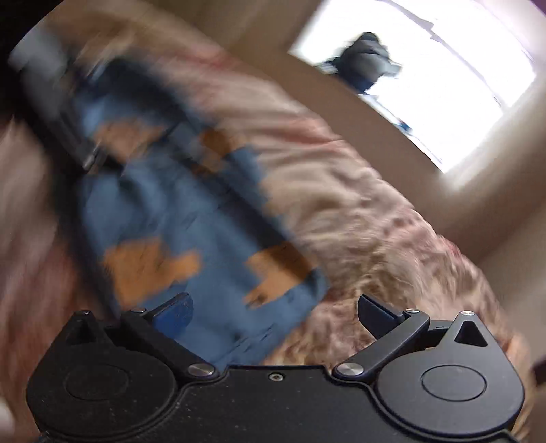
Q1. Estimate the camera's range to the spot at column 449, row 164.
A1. 129.6 centimetres

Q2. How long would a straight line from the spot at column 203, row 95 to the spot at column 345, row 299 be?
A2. 33.9 centimetres

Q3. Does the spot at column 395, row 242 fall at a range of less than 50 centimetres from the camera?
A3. yes

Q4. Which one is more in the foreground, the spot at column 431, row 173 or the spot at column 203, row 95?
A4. the spot at column 203, row 95

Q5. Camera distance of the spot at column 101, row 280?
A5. 13.8 centimetres

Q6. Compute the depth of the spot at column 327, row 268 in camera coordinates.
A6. 26.4 centimetres

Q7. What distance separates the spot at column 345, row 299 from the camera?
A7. 25.4 centimetres

